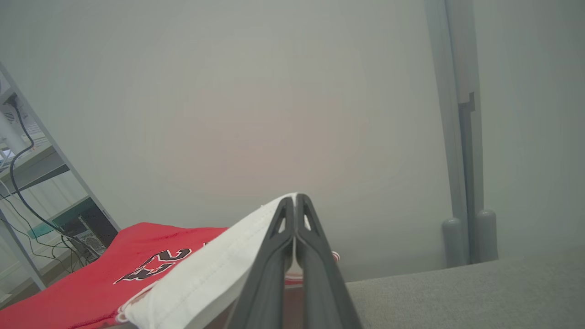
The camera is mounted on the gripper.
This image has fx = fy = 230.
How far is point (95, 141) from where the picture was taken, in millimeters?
roughly 586 mm
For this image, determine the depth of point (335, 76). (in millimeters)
roughly 425 mm
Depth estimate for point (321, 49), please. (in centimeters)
roughly 41.3 cm
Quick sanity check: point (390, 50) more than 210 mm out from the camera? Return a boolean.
true
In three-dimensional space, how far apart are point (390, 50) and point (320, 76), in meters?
roughly 0.129 m
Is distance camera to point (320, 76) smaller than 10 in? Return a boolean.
false
